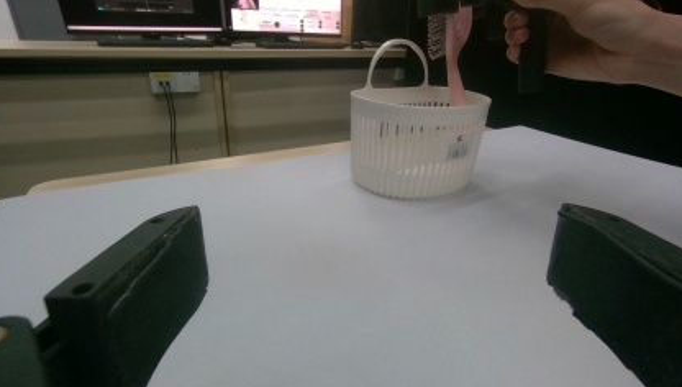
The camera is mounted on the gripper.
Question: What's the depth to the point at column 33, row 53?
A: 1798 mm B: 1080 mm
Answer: B

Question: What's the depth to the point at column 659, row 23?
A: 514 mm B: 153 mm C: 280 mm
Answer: C

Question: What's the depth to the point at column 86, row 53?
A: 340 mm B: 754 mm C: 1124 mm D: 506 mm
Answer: C

